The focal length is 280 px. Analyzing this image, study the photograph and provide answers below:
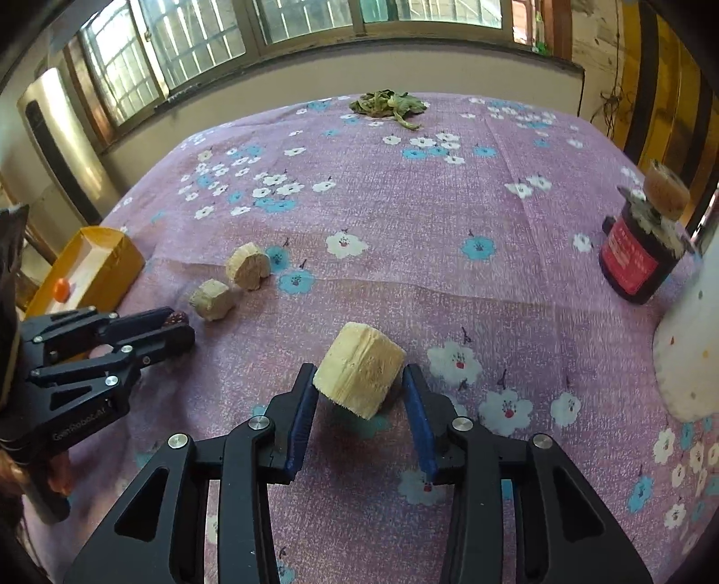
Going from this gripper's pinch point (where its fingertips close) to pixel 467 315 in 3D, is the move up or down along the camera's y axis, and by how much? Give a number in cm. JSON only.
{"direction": "up", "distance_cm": 2.8}

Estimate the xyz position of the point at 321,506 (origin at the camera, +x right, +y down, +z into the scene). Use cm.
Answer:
(-1.6, 9.0, 9.5)

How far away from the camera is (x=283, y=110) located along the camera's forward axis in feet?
1.348

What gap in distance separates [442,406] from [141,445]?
177mm

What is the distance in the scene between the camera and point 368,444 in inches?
4.33

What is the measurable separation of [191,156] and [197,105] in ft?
3.464

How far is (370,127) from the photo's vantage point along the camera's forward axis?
0.992ft

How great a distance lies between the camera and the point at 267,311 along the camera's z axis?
0.519 feet

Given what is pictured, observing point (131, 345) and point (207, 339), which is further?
point (207, 339)

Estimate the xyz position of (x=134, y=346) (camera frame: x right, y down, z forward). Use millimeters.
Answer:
(-122, 25, 113)

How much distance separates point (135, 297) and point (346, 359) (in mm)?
222

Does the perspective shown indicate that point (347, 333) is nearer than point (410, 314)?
Yes

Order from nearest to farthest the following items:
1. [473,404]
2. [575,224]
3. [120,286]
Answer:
[473,404]
[575,224]
[120,286]

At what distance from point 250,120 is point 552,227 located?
518 millimetres

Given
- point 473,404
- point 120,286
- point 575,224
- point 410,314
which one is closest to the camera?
point 473,404

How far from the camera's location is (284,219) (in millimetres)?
208

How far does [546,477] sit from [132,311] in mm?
279

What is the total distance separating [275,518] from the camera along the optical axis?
9.2 cm

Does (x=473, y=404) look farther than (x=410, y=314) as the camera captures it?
No

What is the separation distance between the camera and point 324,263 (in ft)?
0.564

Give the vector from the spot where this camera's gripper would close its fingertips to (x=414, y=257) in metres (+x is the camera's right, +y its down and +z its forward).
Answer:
(0.034, -0.062, 0.037)

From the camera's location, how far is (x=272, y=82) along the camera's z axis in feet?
2.819

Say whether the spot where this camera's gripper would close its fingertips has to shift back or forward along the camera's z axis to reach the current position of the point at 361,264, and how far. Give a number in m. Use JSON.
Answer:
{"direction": "forward", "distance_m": 0.038}

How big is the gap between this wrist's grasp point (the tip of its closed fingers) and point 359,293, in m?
0.048

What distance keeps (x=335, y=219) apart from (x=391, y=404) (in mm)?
138

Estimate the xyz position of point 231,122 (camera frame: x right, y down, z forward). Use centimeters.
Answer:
(-26.7, -37.6, 45.4)

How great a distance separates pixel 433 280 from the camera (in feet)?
0.507
